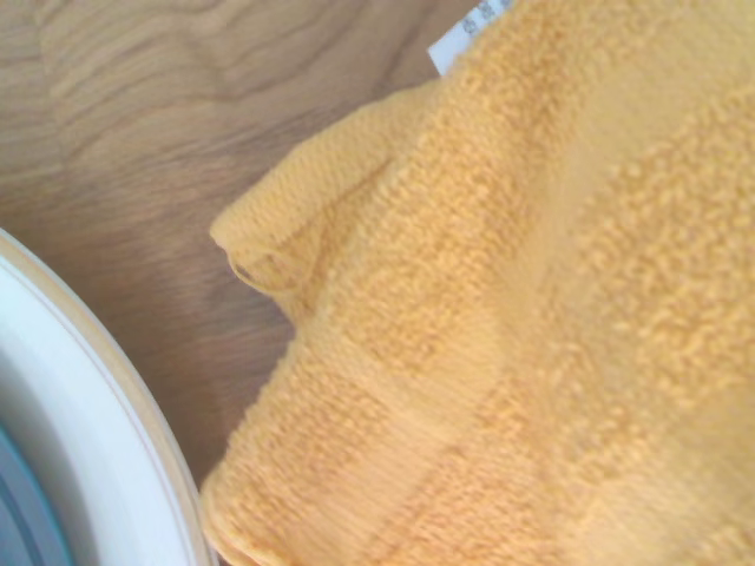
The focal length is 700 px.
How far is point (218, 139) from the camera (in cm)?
18.4
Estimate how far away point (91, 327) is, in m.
0.167
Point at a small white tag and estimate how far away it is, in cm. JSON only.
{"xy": [439, 50], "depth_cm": 17.5}
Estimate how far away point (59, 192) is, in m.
0.191
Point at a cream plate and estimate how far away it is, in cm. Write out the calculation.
Pixel: (85, 421)
Endpoints: (19, 444), (141, 379)
Apparent size = √((141 - 19)² + (444 - 379)²) = 138 px
True size ≈ 3.5 cm
Depth = focal length × true size / apparent size = 700 × 3.5 / 138 = 17.8 cm
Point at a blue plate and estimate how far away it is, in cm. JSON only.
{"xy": [32, 541], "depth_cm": 16.4}
